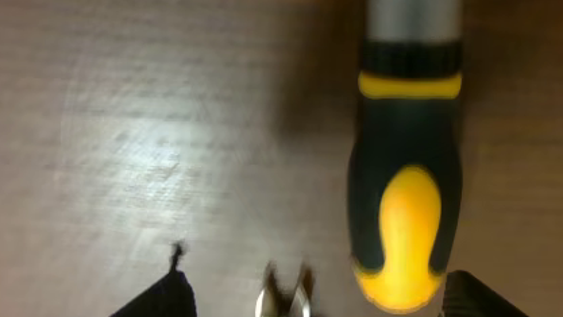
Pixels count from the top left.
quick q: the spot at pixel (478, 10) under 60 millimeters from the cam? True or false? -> false
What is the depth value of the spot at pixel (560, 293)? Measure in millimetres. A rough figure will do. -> 147
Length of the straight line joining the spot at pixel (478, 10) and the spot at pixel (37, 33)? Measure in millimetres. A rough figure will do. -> 119
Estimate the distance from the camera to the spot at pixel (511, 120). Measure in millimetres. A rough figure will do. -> 123
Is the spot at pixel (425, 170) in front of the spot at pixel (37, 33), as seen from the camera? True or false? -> true
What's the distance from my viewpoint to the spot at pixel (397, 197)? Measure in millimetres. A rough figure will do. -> 102
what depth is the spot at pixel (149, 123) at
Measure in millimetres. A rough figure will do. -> 132
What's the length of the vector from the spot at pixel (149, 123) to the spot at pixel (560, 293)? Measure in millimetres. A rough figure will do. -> 150
